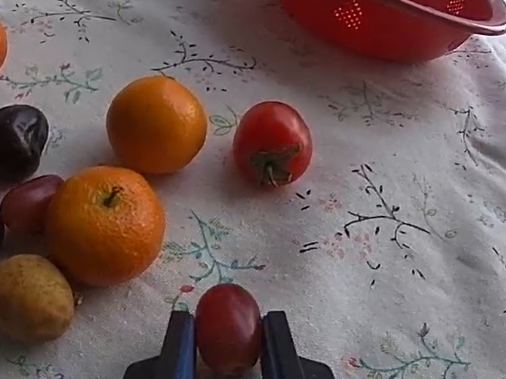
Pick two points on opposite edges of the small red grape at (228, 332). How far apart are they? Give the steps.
True span ≈ 2.5 cm
Endpoints: (228, 283), (228, 376)
Span in pixels = 376 − 283 = 93 px
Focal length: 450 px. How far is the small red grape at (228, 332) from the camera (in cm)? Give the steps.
Distance = focal length × true span / span in pixels = 450 × 2.5 / 93 = 12.1 cm
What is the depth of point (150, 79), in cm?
16.0
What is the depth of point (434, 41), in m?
0.229
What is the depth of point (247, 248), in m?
0.163
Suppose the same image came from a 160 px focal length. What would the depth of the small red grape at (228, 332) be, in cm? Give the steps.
Distance = focal length × true span / span in pixels = 160 × 2.5 / 93 = 4.3 cm
